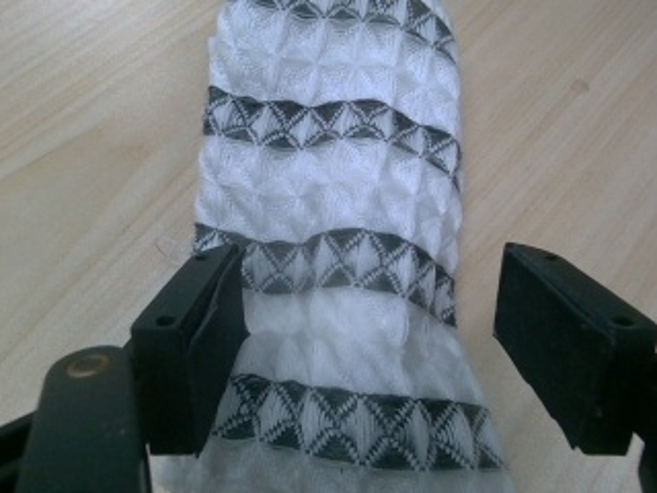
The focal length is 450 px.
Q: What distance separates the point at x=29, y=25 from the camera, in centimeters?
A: The point at x=29, y=25 sits about 15.5 cm away.
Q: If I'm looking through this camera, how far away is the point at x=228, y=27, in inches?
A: Around 4.5 in.
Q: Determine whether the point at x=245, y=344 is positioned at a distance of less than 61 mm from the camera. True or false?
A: false
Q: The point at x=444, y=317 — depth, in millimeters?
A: 115 mm from the camera.
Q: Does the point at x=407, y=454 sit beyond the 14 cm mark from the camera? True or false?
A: false
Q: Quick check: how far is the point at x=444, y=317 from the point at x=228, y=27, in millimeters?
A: My estimate is 93 mm.
